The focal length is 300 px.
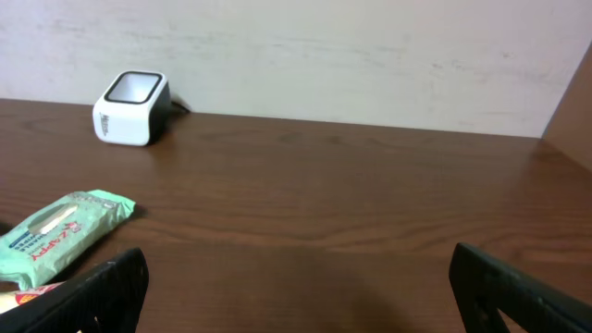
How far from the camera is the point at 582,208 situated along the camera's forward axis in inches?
16.25

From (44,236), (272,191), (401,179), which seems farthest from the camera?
(401,179)

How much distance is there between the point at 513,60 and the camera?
541mm

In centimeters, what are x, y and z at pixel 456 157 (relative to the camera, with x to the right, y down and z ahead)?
(28.2, -1.3, 51.6)

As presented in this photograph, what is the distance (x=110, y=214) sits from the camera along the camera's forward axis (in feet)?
0.983

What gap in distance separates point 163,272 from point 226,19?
16.43 inches

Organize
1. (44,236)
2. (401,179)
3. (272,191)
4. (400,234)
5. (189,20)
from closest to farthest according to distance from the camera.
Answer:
(44,236) < (400,234) < (272,191) < (401,179) < (189,20)

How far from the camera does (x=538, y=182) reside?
1.521ft

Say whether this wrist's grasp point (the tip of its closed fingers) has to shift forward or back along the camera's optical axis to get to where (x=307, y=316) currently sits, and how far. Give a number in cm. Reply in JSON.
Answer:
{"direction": "forward", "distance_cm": 15.2}

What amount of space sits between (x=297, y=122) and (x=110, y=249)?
15.28 inches

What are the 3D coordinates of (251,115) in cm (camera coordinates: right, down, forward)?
(-8.4, -9.9, 59.6)

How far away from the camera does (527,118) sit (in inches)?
23.48

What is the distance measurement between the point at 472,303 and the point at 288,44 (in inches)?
20.20

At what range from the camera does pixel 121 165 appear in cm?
41.8

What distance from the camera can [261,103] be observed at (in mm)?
583

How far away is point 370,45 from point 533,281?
523 mm

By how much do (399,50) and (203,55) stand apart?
0.349 m

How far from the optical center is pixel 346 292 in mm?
268

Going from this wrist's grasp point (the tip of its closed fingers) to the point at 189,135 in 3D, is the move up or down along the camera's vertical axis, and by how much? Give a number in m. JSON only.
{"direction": "up", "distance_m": 0.085}

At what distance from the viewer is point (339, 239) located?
12.85 inches

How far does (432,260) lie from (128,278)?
0.993 feet

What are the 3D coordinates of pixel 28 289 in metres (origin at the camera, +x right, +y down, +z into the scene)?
(-0.212, 0.100, 0.238)

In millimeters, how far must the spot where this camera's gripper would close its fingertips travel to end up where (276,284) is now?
191

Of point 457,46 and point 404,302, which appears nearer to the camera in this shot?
point 404,302

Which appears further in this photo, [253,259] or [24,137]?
[24,137]

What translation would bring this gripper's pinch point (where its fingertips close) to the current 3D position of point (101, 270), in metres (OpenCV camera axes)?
(-0.049, -0.008, -0.019)

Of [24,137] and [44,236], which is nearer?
[44,236]
